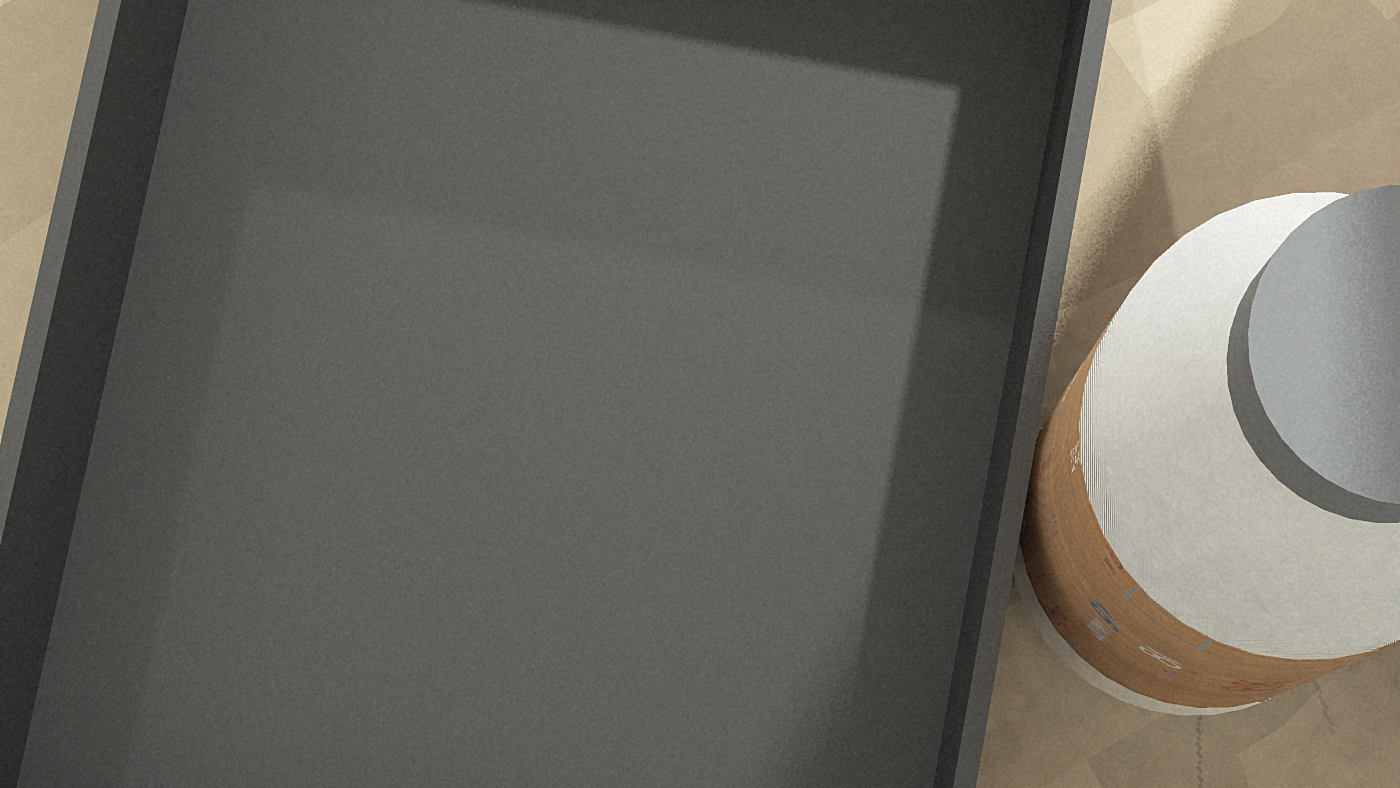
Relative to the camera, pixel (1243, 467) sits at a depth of 33.3 cm.
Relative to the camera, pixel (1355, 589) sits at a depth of 34.2 cm.
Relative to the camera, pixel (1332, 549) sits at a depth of 33.6 cm.
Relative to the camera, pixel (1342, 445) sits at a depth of 31.3 cm.
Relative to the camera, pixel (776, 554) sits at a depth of 45.2 cm.
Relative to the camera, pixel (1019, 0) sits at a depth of 46.4 cm.
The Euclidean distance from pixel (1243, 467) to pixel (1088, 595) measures 6.9 cm.
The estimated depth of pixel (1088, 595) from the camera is 40.0 cm.
